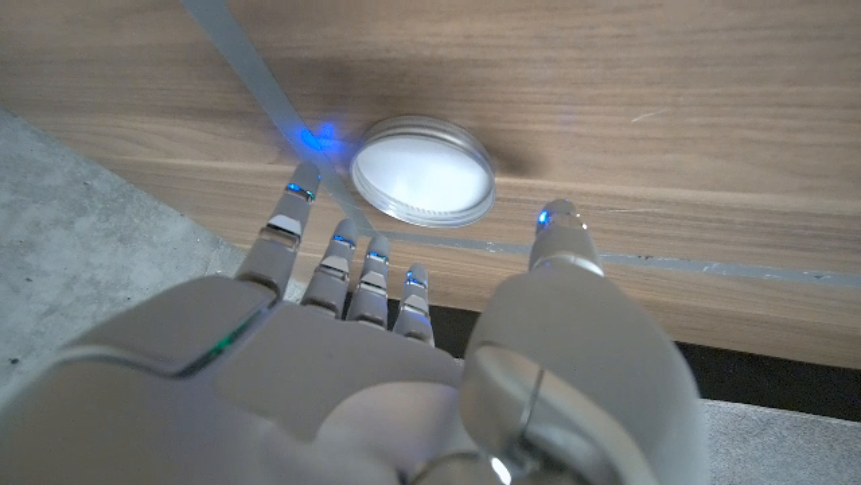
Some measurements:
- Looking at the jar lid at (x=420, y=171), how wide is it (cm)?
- 7.9 cm
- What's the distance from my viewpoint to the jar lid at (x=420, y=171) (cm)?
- 16.9 cm
